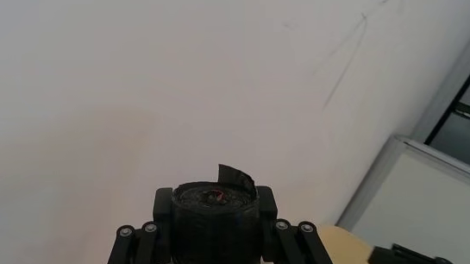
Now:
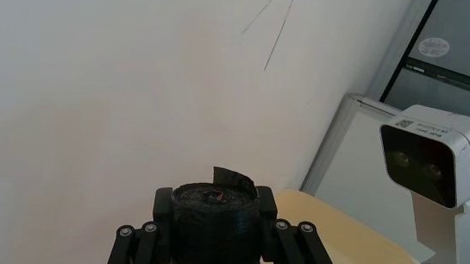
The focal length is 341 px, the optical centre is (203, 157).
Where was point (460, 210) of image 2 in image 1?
out of view
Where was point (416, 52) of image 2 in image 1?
[469, 98]
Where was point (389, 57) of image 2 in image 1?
[438, 101]
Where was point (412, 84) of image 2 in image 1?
[462, 129]
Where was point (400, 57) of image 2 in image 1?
[449, 103]
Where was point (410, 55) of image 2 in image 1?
[462, 101]
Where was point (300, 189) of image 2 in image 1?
[336, 224]
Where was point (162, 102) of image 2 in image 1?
[236, 133]
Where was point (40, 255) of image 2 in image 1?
out of view
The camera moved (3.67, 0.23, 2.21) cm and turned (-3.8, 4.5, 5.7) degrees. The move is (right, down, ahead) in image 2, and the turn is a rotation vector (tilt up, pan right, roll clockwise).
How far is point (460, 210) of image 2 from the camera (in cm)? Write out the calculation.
Same point in image 1: out of view, so can't triangulate
Depth by eye ≈ 18.0 cm
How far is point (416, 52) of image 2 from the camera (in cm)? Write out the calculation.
Same point in image 1: (469, 98)
Lens distortion: small
Without the rotation = (469, 98) rotated by (3.8, -4.5, -5.7) degrees = (424, 54)
Shift in x = 424 − 416 = 8 px, too small to triangulate
Depth by eye ≈ 103.9 cm
